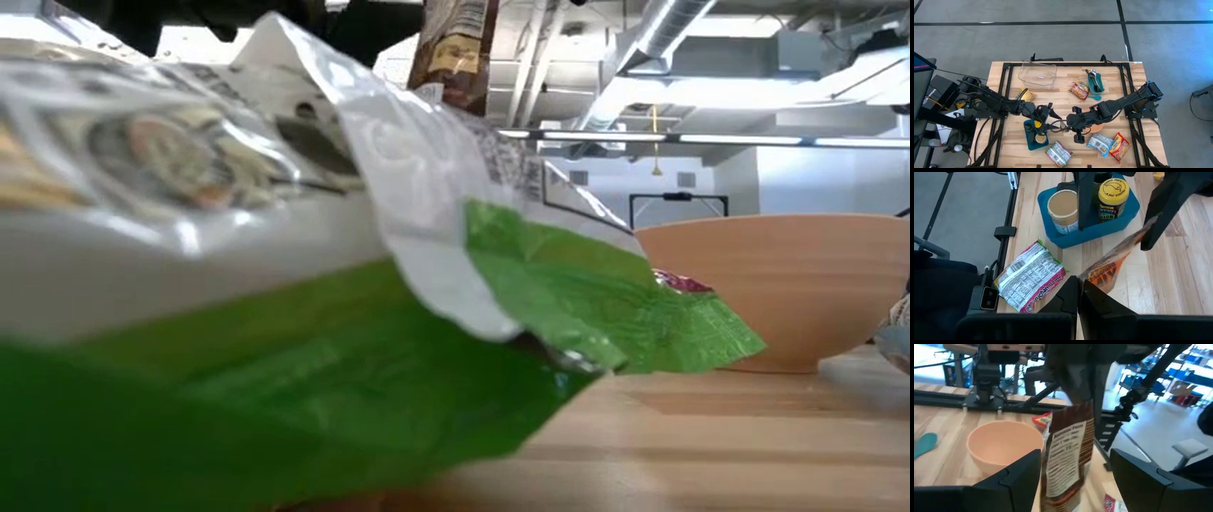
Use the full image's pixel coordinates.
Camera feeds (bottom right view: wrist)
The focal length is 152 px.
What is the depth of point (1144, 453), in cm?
215.4
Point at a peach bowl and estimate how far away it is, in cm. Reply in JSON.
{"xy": [1005, 444], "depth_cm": 37.0}
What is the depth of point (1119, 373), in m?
4.22
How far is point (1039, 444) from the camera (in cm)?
33.7
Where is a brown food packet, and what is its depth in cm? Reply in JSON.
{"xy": [1069, 456], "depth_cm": 12.0}
